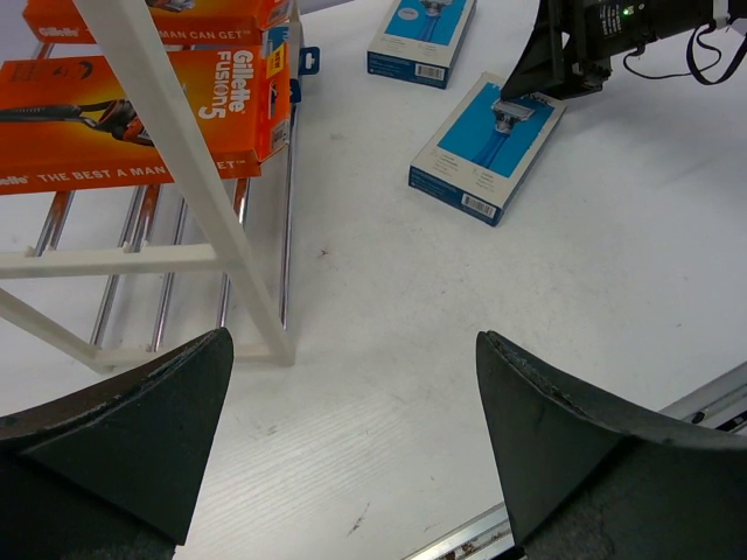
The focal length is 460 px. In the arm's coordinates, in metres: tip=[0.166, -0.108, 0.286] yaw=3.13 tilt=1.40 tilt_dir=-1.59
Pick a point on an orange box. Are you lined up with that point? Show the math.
Orange box: at (74, 133)
Where the gripper would land if lowered straight down: (366, 464)
Offset right in the image ≈ -0.178 m
Offset up in the image ≈ 0.156 m
Image right, in the arm's axes = (cos(yaw), sin(yaw)) = (cos(3.13), sin(3.13)) = (-1.000, 0.012)
Image up, in the arm's axes = (-sin(yaw), cos(yaw)) = (-0.012, -1.000)
Move = offset right · image right + offset up · image up = -0.178 · (-1.000, 0.012) + 0.156 · (-0.012, -1.000) = (0.176, -0.158) m
Goal = tip + move = (0.166, -0.108) + (0.176, -0.158) = (0.342, -0.266) m
Distance to move = √(0.176² + (-0.158)²) = 0.237 m
Lined up (within 0.02 m)? 0.237 ≥ 0.02, so no
